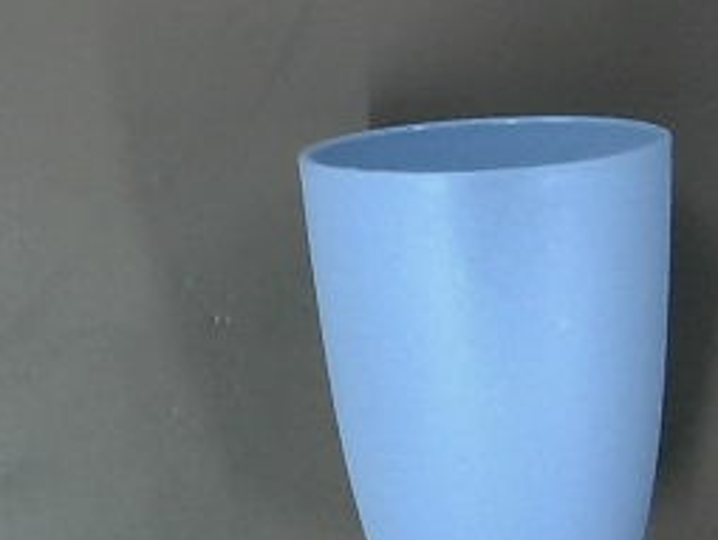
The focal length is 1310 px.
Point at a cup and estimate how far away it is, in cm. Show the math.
Position in the image: (487, 253)
Opposite edges: (332, 387), (662, 387)
Apparent size = 662 − 332 = 330 px
Real size ≈ 6.9 cm
Depth = focal length × real size / apparent size = 1310 × 6.9 / 330 = 27.4 cm
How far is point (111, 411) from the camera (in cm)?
32.9
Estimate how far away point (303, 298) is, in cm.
32.6
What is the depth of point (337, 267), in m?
0.271
